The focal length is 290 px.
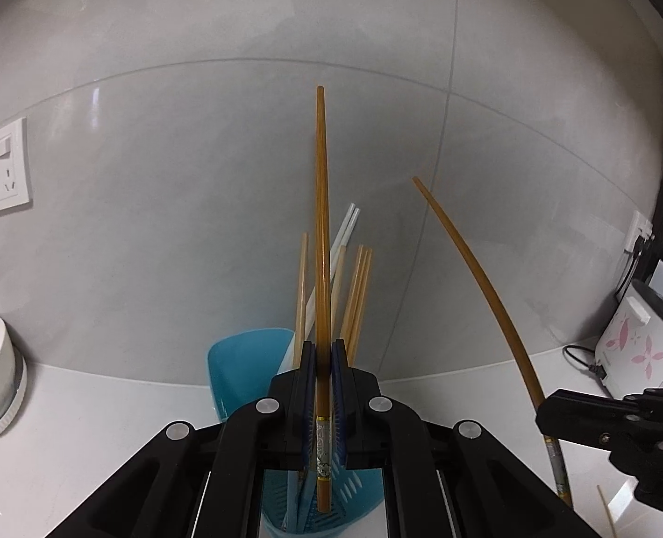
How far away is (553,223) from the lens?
0.281m

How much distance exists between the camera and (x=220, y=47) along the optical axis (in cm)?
15.0

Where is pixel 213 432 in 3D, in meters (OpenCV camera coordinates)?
(-0.035, 0.049, 0.071)

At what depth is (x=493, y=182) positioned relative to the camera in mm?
241

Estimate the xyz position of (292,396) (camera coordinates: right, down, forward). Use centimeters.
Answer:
(-1.2, 4.1, 8.6)

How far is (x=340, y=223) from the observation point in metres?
0.236

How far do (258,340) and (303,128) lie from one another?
0.171 metres

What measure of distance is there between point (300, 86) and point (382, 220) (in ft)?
0.427

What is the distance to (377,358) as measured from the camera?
329 mm

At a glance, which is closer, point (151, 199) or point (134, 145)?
point (134, 145)

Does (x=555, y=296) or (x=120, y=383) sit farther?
(x=555, y=296)

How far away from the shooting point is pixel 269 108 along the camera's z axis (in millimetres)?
182

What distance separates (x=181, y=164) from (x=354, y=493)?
0.285 meters

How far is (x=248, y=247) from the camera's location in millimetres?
233

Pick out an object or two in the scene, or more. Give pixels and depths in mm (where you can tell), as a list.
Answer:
- brown chopstick [322,237]: 139 mm
- white counter [90,425]
- blue slotted holder [240,373]: 230 mm

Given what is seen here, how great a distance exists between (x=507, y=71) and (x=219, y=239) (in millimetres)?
310

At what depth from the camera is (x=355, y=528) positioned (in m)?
0.184

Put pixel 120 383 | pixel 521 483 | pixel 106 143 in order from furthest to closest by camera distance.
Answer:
pixel 120 383 > pixel 106 143 > pixel 521 483
